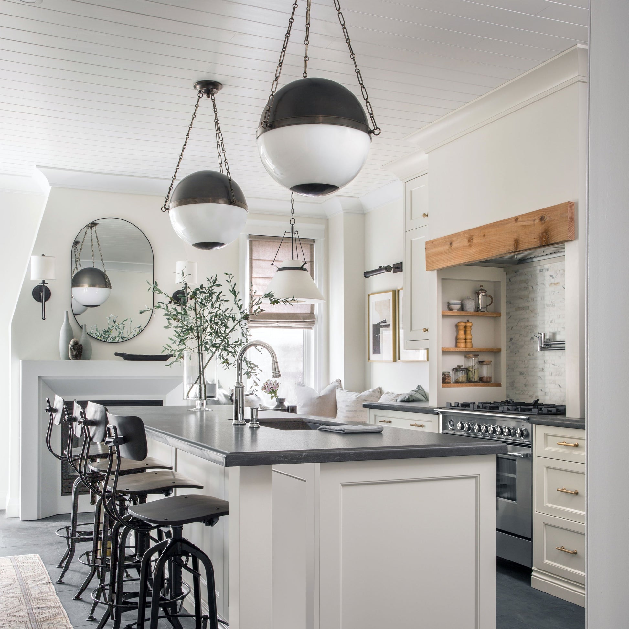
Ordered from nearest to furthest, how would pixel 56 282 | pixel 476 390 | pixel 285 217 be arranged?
pixel 476 390
pixel 56 282
pixel 285 217

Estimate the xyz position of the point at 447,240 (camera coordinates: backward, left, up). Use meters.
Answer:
(-4.34, -0.91, 0.50)

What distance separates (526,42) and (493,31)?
214mm

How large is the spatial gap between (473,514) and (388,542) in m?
0.32

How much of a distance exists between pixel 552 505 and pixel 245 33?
112 inches

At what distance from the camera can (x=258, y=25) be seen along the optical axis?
306 cm

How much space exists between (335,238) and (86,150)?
2.79 metres

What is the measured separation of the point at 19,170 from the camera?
17.9ft

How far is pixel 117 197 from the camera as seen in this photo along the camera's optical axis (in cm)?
586

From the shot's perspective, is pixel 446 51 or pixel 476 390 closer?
pixel 446 51

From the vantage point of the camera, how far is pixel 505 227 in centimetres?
381

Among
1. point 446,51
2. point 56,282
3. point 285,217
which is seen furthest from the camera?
point 285,217

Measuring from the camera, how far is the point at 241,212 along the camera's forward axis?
10.6 ft

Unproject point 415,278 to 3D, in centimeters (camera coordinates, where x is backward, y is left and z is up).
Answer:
(-510, -81, 29)

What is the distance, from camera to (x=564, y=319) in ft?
13.3

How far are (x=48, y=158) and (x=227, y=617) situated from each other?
13.1ft

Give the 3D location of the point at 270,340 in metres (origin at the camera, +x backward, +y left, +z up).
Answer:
(-6.79, 0.47, -0.27)

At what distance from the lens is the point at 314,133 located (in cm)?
198

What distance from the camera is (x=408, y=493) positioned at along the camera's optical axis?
81.0 inches

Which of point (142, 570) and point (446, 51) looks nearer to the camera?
point (142, 570)

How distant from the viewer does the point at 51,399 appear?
546cm

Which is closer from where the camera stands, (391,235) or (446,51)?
(446,51)

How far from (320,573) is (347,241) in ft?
16.5
